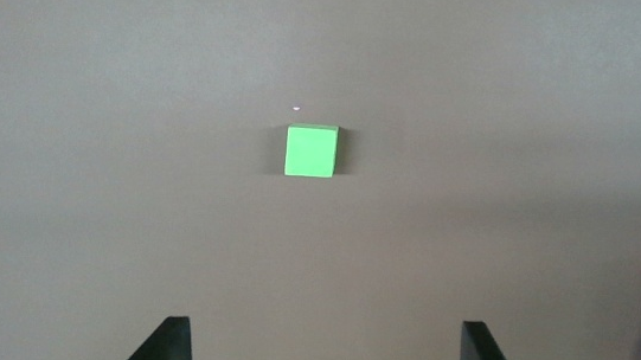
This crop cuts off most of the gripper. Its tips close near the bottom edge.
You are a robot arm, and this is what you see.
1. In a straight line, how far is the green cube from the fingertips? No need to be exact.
Looks like 418 mm.
